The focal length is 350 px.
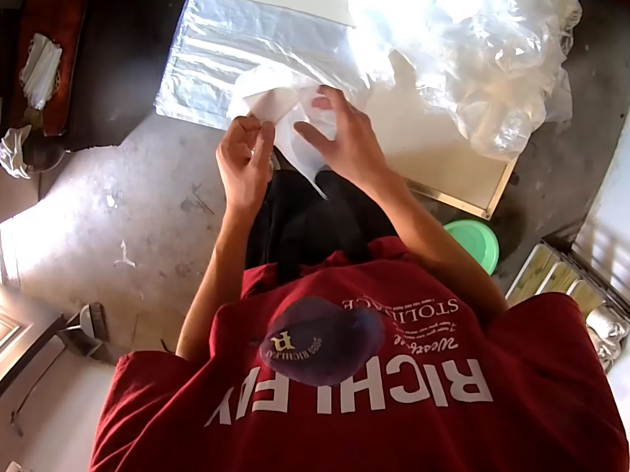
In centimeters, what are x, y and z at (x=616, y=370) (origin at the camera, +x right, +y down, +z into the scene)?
(103.6, 48.4, 79.6)

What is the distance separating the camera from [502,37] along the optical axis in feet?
1.535

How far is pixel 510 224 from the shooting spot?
1367 millimetres

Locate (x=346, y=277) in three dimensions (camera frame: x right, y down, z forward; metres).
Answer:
(0.034, 0.044, 0.369)

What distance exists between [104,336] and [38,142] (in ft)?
3.809

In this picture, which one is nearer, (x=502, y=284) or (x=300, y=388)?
(x=300, y=388)

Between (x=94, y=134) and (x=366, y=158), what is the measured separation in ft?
3.902

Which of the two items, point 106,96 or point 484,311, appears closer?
point 484,311

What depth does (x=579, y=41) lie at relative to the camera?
0.962 meters

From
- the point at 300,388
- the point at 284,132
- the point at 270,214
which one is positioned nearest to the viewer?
the point at 300,388

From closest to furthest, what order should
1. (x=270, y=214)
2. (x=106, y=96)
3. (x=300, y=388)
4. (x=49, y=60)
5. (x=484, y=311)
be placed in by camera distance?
(x=300, y=388), (x=484, y=311), (x=270, y=214), (x=49, y=60), (x=106, y=96)

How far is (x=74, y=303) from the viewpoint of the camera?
1511 millimetres

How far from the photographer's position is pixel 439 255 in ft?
1.289

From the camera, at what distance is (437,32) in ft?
1.697

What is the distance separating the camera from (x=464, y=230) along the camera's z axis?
4.479ft

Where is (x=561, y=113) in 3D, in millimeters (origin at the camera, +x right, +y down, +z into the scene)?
(510, -257, 558)

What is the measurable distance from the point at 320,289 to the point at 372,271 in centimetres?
6.5

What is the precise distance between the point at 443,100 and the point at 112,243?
1497 millimetres

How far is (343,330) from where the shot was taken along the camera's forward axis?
0.965 ft

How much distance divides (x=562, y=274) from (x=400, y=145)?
1.041 meters

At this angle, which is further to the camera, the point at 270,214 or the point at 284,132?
the point at 270,214

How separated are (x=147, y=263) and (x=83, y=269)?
39.9cm

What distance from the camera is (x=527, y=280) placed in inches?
53.35
